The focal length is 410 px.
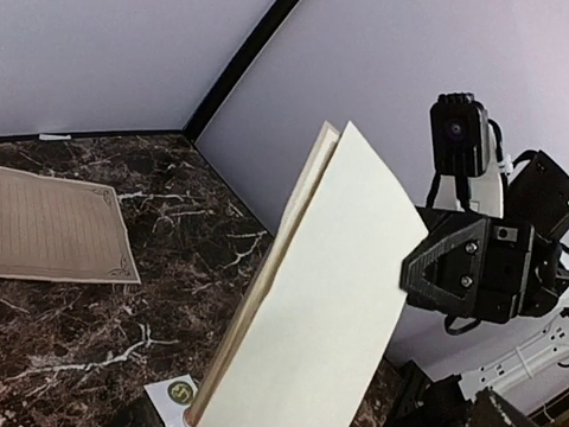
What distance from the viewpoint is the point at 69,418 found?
0.334 metres

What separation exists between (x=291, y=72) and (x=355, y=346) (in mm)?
750

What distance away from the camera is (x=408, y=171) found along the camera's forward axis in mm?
749

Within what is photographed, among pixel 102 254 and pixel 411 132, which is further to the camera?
pixel 411 132

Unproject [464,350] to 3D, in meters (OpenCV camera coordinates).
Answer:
(0.365, 0.283, 0.747)

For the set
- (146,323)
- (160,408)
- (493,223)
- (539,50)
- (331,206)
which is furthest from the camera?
(539,50)

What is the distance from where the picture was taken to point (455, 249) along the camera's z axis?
0.751 ft

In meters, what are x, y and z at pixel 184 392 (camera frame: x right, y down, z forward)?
(-0.120, 0.210, 0.441)

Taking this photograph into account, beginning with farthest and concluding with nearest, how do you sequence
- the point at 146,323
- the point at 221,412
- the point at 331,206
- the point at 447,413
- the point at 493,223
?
the point at 447,413, the point at 146,323, the point at 493,223, the point at 331,206, the point at 221,412

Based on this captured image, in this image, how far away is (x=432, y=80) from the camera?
697 mm

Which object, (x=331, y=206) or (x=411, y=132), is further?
(x=411, y=132)

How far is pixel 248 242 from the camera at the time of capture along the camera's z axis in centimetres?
75.7

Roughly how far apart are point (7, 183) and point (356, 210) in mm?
518

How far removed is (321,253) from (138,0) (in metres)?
0.584

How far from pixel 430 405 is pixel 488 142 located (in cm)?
47.1

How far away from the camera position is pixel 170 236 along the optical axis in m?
0.631

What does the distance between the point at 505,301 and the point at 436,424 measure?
412 millimetres

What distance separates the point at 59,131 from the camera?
0.638 meters

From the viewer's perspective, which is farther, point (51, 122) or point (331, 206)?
point (51, 122)

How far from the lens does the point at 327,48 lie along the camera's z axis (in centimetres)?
78.5

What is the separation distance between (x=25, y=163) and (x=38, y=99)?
4.26 inches

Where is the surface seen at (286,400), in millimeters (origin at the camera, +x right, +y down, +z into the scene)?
(0, 72, 147)

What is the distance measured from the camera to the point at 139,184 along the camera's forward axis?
2.197 ft
